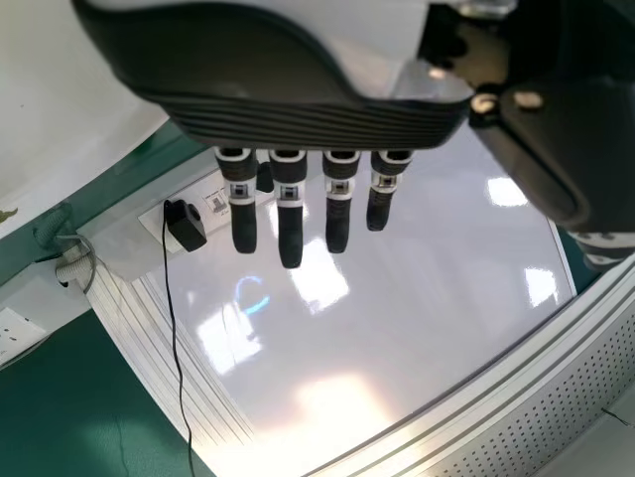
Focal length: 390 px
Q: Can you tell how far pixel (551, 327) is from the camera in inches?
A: ~25 inches
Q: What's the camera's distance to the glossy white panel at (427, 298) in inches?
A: ~23 inches
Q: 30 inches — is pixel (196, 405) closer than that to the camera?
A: yes
